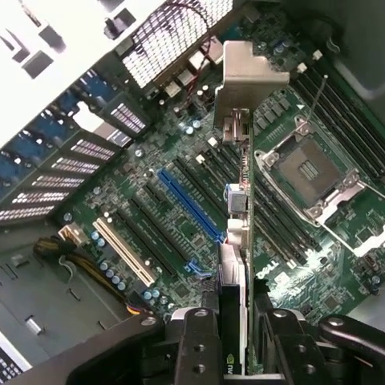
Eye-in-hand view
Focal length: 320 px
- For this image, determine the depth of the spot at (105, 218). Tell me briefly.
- About 33.4 centimeters from the camera.
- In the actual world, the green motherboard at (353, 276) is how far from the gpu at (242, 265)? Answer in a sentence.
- I'd say 23.5 centimeters.
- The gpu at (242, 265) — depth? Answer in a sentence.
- The camera is 14.0 centimeters from the gpu at (242, 265).
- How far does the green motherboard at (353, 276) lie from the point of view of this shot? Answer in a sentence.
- I'd say 31.6 centimeters.
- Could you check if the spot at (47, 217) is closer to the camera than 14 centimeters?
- nope
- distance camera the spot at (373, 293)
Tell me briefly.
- About 30.3 centimeters.
